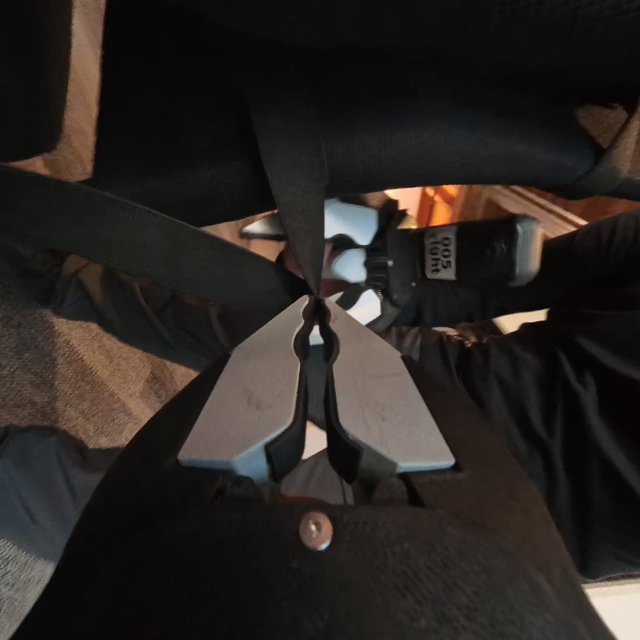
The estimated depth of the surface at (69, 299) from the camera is 0.543 metres.
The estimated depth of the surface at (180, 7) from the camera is 0.141 metres.
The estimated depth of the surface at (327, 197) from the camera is 0.160 metres.
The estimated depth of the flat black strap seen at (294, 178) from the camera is 0.142 metres.
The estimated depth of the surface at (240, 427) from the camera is 0.071 metres.
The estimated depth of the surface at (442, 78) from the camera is 0.144 metres.
